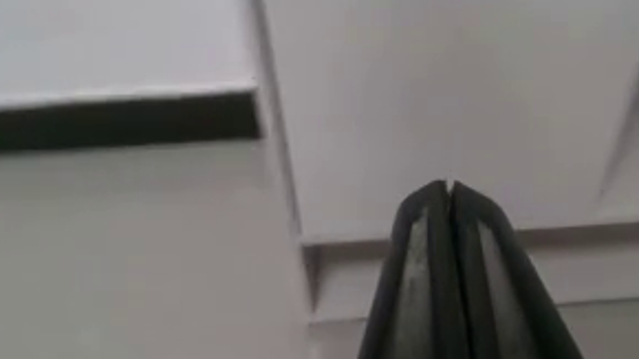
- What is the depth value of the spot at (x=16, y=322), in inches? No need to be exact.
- 27 inches
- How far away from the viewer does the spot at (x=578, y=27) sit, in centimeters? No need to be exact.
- 41 centimeters
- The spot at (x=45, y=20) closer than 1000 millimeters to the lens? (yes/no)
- yes
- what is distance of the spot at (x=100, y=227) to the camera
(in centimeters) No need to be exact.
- 73 centimeters
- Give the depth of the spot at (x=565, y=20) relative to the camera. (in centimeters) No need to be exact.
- 41 centimeters
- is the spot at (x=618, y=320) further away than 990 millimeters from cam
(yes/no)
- no
